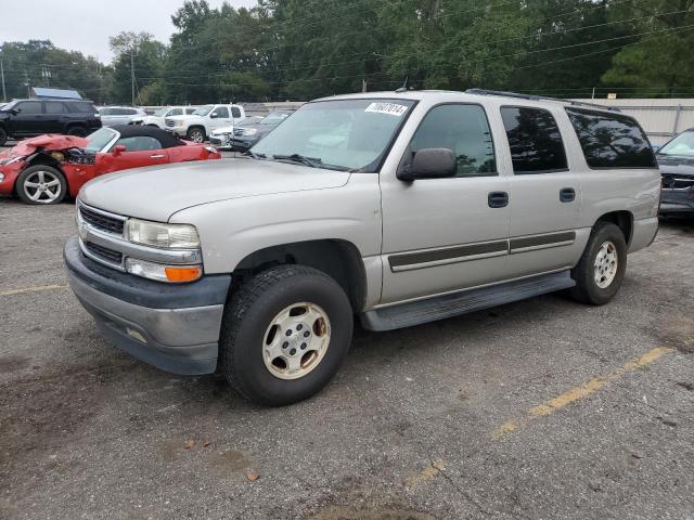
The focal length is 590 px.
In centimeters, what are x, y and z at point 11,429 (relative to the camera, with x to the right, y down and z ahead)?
(-176, 89, 306)

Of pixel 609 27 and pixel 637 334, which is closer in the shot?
pixel 637 334

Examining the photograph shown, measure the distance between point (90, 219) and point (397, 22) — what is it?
165 feet

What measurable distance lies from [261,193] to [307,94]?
6662cm

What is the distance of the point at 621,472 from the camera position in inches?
113

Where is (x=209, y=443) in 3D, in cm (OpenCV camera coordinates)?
(-70, 94, 300)

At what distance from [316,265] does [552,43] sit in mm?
55639

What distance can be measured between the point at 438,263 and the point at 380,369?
0.81 meters

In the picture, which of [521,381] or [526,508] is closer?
[526,508]

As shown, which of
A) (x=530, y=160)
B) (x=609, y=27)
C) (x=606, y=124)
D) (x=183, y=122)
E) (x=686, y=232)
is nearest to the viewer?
(x=530, y=160)

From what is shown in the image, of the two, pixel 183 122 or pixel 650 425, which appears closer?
pixel 650 425

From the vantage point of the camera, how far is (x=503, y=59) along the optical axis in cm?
4550

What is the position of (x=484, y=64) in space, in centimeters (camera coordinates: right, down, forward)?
(1049, -1497, 4478)

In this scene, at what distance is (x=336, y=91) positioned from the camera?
62750 mm

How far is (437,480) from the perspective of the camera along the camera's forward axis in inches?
109

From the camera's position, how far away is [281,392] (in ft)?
10.8

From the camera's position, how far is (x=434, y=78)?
151 ft

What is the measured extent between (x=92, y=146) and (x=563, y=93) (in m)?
49.3

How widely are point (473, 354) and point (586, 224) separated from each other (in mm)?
1690

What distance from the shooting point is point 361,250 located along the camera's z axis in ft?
11.6

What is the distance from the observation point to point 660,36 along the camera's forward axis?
39.8 m

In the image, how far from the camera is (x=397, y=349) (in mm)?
4301

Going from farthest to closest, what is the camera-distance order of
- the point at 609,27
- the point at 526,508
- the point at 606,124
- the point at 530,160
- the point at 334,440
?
the point at 609,27, the point at 606,124, the point at 530,160, the point at 334,440, the point at 526,508
